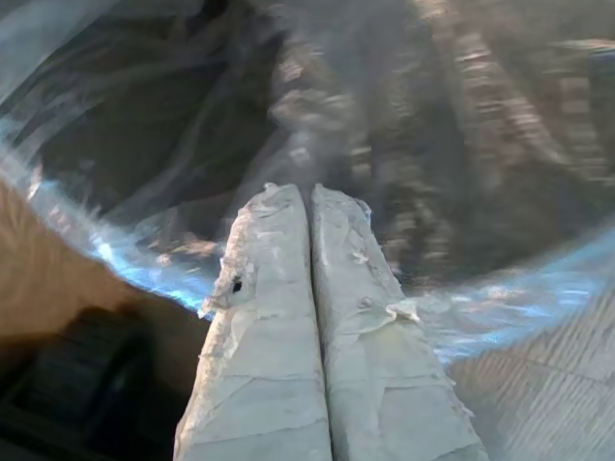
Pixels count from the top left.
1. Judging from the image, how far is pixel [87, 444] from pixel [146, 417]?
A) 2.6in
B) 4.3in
B
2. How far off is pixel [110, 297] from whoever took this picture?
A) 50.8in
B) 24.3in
B
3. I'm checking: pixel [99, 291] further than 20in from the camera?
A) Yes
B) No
A
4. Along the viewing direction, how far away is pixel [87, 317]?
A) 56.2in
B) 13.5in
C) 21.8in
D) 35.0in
C
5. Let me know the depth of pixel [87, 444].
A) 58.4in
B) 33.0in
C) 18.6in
C
